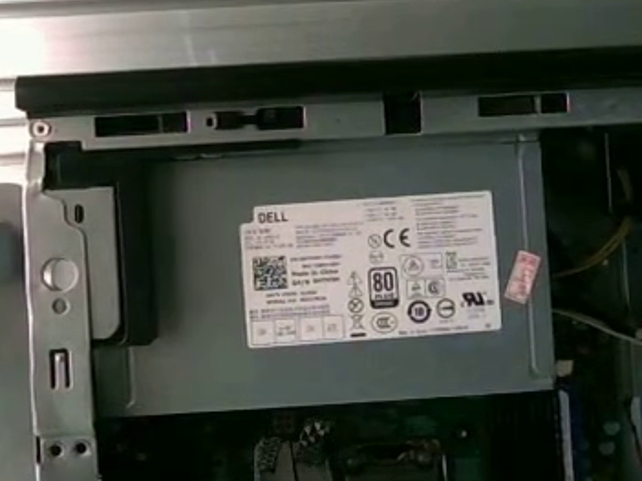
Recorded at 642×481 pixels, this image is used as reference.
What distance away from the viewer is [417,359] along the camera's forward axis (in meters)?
0.226

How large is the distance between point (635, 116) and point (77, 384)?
17.9 centimetres

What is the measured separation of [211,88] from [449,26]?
21.6 cm

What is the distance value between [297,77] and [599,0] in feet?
0.834

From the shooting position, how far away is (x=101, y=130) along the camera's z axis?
0.202 meters

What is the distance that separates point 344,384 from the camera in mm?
224

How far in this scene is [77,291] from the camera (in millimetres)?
199

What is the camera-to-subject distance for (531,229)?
22.8cm

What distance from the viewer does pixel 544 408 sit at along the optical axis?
0.369m

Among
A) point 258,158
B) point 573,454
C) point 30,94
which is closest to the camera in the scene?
point 30,94

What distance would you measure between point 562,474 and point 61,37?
0.328 metres

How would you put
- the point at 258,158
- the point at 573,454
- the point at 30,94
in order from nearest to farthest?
the point at 30,94
the point at 258,158
the point at 573,454

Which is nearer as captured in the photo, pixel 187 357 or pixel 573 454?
pixel 187 357

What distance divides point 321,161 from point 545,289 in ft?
0.259

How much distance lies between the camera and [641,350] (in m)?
0.389

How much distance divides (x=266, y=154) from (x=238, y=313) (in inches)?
1.91

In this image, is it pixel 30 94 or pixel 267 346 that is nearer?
pixel 30 94

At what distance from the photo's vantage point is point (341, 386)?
0.733 ft

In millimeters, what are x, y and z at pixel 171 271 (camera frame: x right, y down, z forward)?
(-45, 9, 215)

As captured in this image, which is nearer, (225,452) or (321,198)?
(321,198)

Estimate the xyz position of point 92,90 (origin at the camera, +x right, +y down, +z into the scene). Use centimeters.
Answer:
(-6.5, -4.2, 19.7)

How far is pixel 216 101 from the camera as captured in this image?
0.204 metres

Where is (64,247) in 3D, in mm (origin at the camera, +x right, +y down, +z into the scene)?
(-72, 2, 198)
